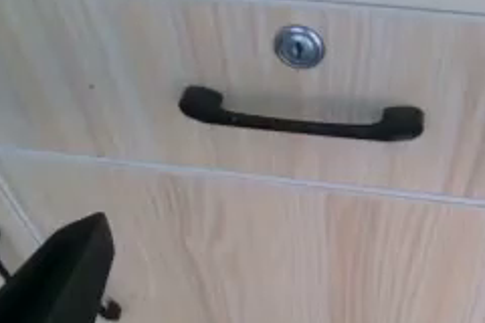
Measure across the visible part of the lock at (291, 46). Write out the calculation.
Physical size: about 2.5 cm
Opposite edges: (273, 46), (324, 46)
Apparent size = 324 - 273 = 51 px
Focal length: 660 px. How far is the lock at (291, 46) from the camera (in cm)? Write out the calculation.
Depth = focal length * physical size / apparent size = 660 * 2.5 / 51 = 32.4 cm
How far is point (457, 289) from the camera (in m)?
0.475
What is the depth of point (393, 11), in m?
0.294
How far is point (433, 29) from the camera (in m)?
0.298
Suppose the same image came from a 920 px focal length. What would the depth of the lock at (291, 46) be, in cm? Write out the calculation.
Depth = focal length * physical size / apparent size = 920 * 2.5 / 51 = 45.1 cm
